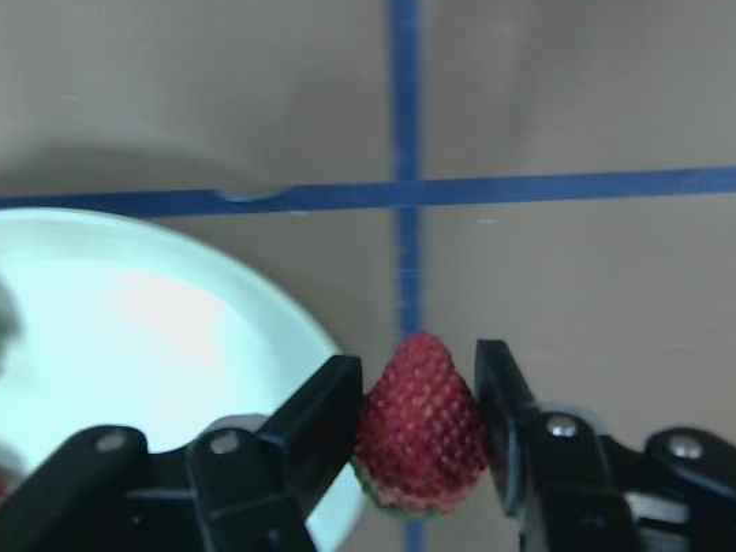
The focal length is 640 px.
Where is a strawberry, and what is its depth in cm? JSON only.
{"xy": [421, 432], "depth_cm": 12.9}
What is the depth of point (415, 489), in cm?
12.8
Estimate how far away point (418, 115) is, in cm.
21.0
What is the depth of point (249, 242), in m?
0.225
